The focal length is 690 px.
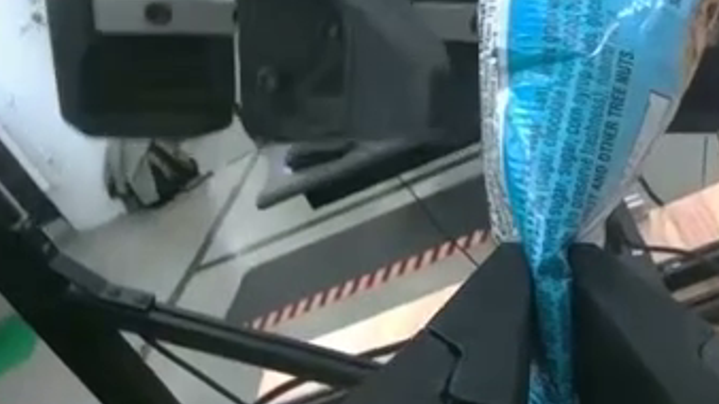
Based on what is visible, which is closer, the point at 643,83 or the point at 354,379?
the point at 643,83

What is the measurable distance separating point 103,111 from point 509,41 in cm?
11.5

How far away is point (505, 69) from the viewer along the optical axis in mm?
97

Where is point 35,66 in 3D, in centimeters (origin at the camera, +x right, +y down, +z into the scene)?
(-165.2, -71.2, 386.1)

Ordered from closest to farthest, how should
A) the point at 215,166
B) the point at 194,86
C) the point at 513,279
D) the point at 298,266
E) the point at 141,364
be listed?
1. the point at 513,279
2. the point at 194,86
3. the point at 141,364
4. the point at 298,266
5. the point at 215,166

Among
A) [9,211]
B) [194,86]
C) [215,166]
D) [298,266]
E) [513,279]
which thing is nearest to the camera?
[513,279]

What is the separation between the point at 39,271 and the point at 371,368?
0.248 metres

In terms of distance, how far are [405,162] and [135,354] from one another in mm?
492

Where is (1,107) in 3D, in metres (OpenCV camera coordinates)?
(-1.798, -0.497, 3.848)

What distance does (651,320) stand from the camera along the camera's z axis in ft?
0.243

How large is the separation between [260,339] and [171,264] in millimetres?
3081

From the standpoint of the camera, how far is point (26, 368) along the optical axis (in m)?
3.167

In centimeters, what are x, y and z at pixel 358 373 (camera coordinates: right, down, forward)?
(0.2, 13.2, 55.6)

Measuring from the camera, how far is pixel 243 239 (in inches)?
133.72

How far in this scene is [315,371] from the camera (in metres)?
0.557

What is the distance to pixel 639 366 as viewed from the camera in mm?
69

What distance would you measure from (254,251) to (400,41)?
10.297 feet

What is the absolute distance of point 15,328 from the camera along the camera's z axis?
3.635 meters

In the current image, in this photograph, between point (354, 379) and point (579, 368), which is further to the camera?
point (354, 379)

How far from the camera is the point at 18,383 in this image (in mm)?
3090

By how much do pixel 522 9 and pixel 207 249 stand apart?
3492mm

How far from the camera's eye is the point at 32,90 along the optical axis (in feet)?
12.700

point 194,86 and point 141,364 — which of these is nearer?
point 194,86
